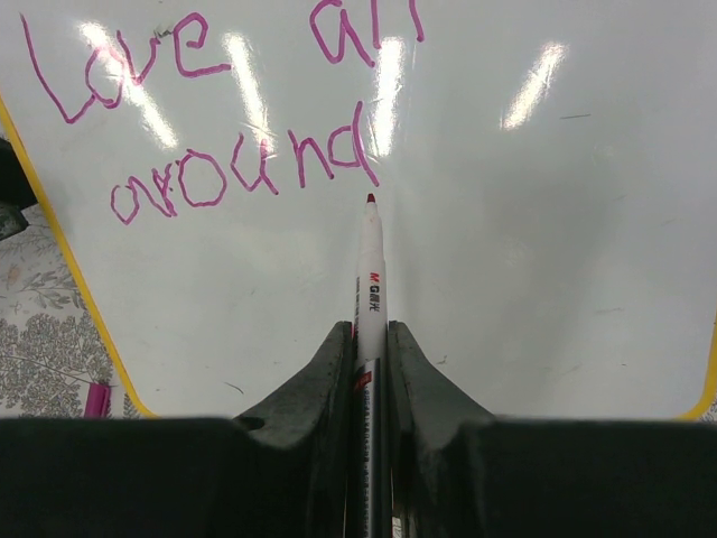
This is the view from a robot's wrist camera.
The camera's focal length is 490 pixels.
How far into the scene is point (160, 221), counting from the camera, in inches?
Around 10 in.
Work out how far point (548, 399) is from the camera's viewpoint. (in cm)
Around 27 cm.
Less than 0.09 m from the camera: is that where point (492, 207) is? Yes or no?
No.
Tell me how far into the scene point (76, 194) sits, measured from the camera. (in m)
Around 0.27 m.
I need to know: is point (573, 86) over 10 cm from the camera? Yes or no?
Yes.
